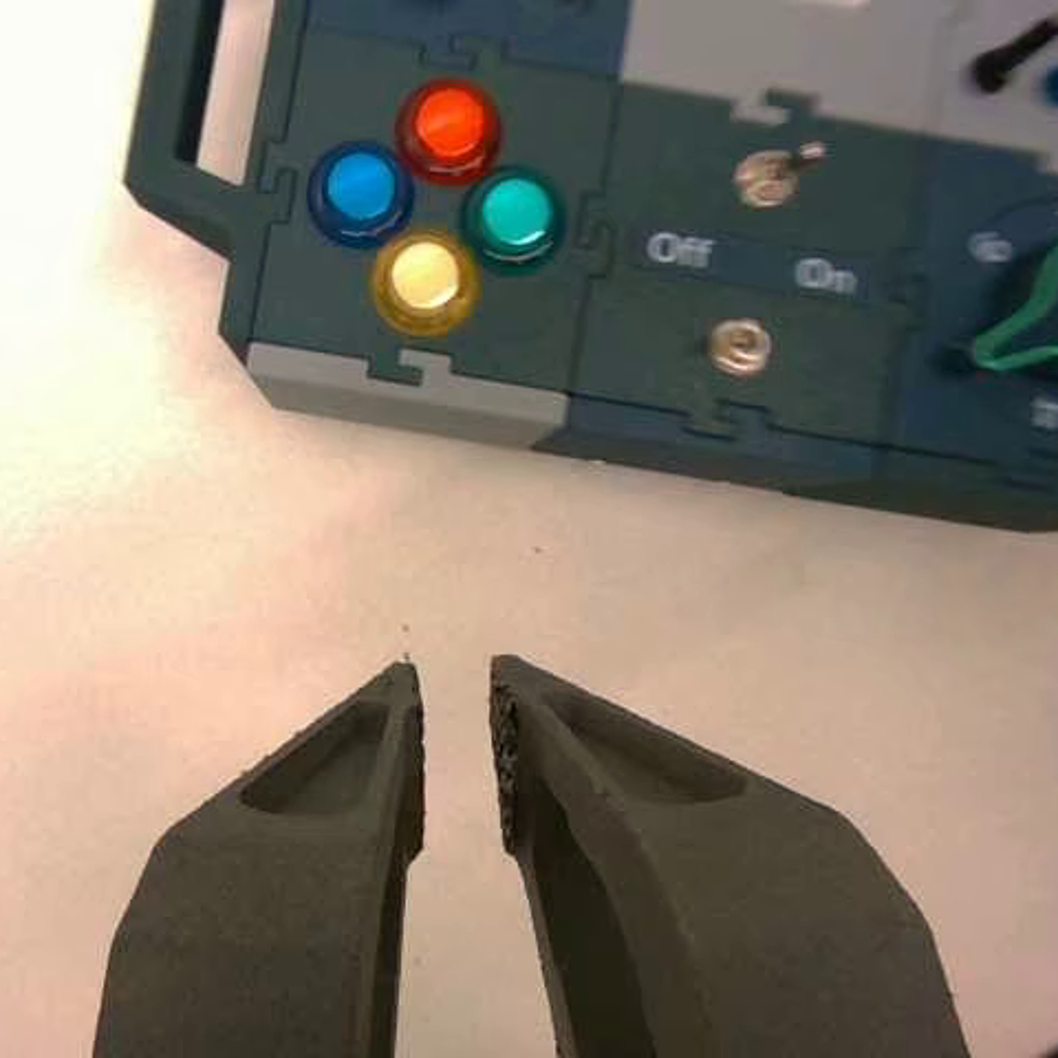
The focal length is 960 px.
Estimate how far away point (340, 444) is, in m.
0.381
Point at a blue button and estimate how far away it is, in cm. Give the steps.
Pixel: (358, 177)
Edge pixels: (309, 195), (411, 195)
Size in the image = 411 - 309 = 102 px
Physical size: about 3.1 cm
Depth = focal length * physical size / size in the image = 960 * 3.1 / 102 = 29.2 cm
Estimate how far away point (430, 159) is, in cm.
28.9
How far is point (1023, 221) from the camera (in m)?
0.297
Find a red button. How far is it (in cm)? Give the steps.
Pixel: (450, 115)
Edge pixels: (449, 80), (449, 181)
Size in the image = 181 - 80 = 101 px
Physical size: about 3.0 cm
Depth = focal length * physical size / size in the image = 960 * 3.0 / 101 = 28.5 cm
